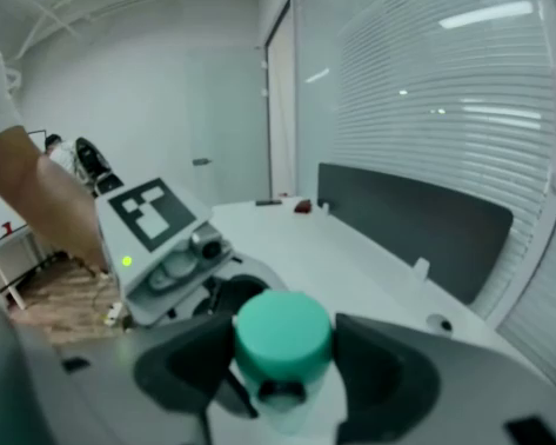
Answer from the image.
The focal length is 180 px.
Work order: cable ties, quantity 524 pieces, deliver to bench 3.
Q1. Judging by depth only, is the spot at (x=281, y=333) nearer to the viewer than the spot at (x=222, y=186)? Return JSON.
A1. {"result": true}

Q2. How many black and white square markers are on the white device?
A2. There is one marker visible on the white device.

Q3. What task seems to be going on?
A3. A gripper seems to be holding a green, rounded object over a white table.

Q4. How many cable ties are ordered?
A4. 524 pieces

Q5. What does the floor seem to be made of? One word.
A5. Wood

